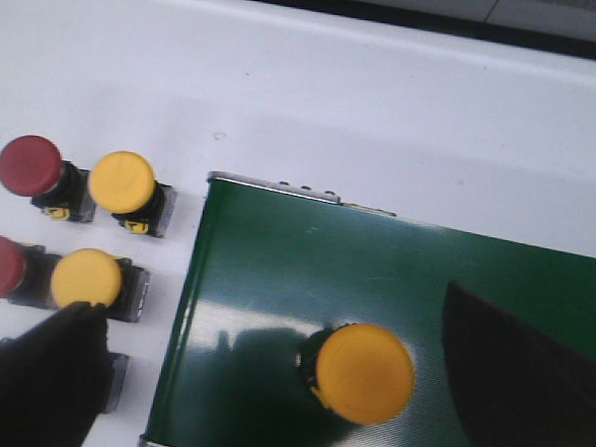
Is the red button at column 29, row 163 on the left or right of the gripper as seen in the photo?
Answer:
left
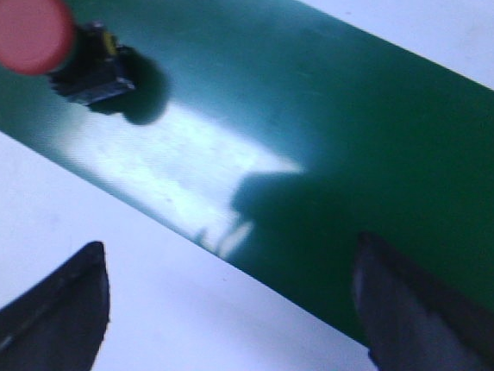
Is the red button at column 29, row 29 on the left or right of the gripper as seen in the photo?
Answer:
left
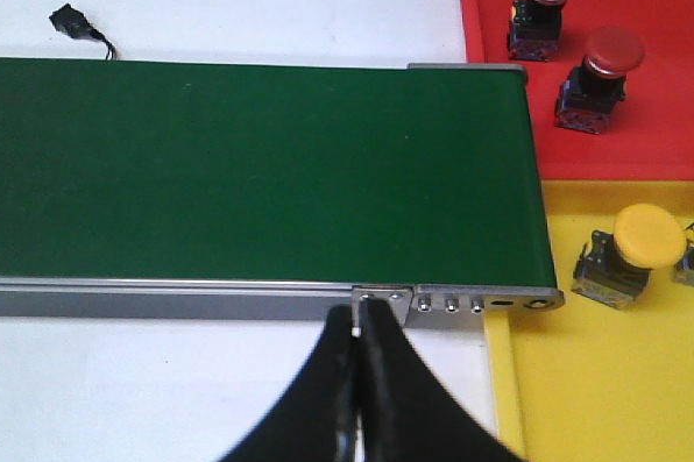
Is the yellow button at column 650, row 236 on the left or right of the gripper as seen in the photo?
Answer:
right
